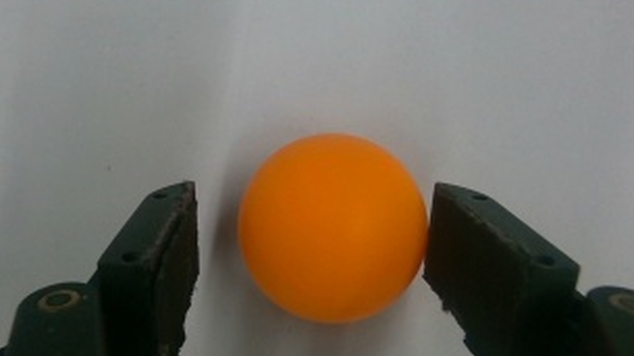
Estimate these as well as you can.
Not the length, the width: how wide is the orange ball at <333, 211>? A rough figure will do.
Around 0.04 m.
